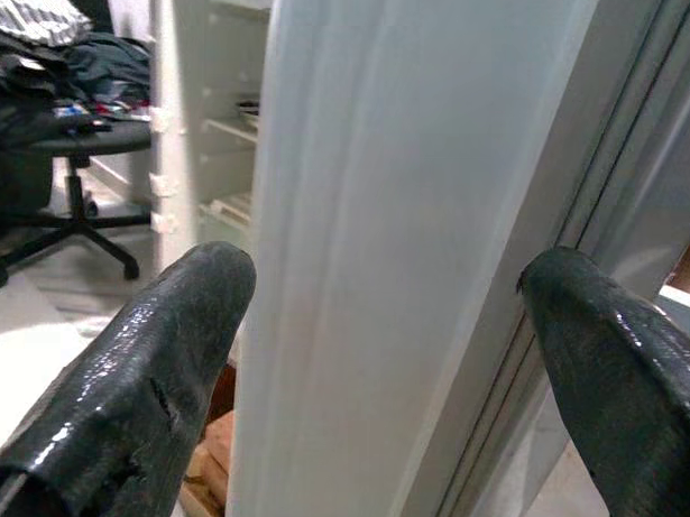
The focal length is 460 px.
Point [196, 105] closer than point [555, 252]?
no
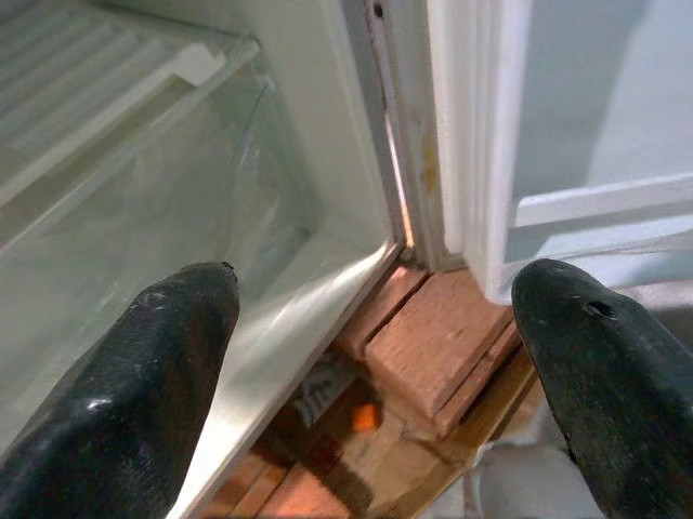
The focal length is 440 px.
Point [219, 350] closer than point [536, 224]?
yes
